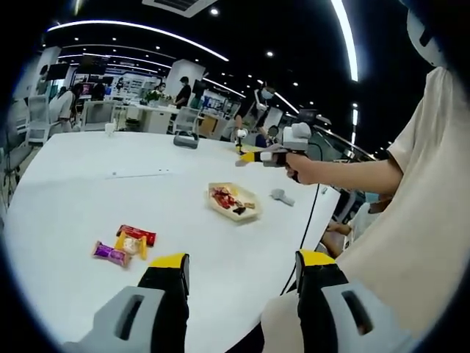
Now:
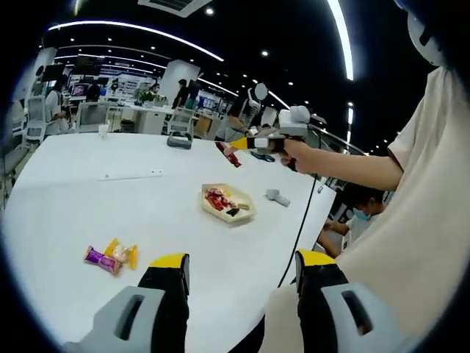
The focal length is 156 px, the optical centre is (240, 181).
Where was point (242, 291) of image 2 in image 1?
[248, 288]
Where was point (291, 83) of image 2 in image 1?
[296, 84]
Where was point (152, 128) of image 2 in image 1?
[157, 127]
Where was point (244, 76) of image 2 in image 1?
[249, 76]
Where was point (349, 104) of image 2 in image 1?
[354, 106]
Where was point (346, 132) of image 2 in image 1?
[350, 133]
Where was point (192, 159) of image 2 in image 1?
[198, 158]
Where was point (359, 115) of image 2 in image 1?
[364, 116]
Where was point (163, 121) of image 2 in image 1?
[168, 121]
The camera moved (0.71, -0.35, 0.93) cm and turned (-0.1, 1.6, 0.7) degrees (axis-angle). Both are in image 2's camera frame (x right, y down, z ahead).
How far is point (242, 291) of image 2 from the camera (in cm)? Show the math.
Same point in image 1: (248, 288)
Lens distortion: too large to triangulate
Estimated depth ≈ 27.0 cm
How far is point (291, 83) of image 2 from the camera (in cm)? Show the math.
Same point in image 1: (296, 84)
Lens distortion: too large to triangulate
Estimated depth ≈ 405.4 cm
